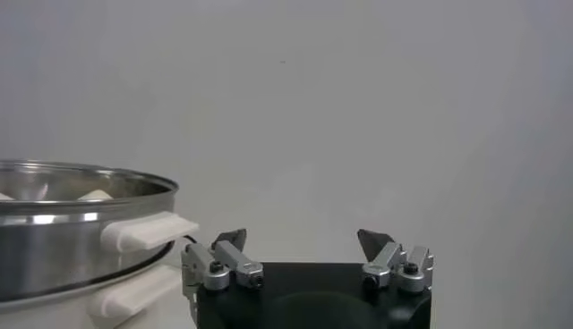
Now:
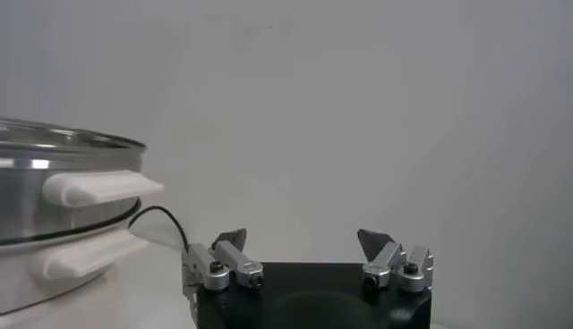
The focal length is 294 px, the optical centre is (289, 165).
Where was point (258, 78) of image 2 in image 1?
[275, 108]
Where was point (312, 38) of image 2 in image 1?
[325, 69]
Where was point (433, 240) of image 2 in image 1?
[454, 259]
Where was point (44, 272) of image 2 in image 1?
[102, 311]
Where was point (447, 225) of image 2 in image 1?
[466, 245]
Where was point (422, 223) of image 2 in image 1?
[441, 243]
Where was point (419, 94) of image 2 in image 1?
[431, 118]
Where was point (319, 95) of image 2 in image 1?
[334, 122]
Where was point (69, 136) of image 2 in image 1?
[108, 175]
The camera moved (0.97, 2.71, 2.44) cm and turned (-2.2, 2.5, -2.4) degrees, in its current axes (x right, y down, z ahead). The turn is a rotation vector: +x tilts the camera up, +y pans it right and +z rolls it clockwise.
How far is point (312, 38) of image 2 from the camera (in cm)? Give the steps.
In image 1: (325, 69)
Lens distortion: small
Without the rotation = (325, 69) rotated by (2.2, -2.5, 2.4) degrees = (317, 58)
Shift in y = 58 - 38 = 20 px
Pixels from centre = 58 - 165 = -107 px
Depth = (focal length × move down - pixels from centre × move ahead) / shift = (294 × 2.71 - (-107) × 2.44) / 20 = (796.74 - (-261.08)) / 20 = 1057.82 / 20 = 52.9 cm
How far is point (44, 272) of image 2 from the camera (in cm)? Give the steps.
In image 1: (102, 311)
Lens distortion: small
Without the rotation = (102, 311) rotated by (2.2, -2.5, 2.4) degrees = (81, 293)
Shift in x = 81 - 44 = 37 px
Pixels from centre = 81 - 289 = -208 px
Depth = (focal length × move right - pixels from centre × move ahead) / shift = (294 × 0.97 - (-208) × 2.44) / 37 = (285.18 - (-507.52)) / 37 = 792.7 / 37 = 21.4 cm
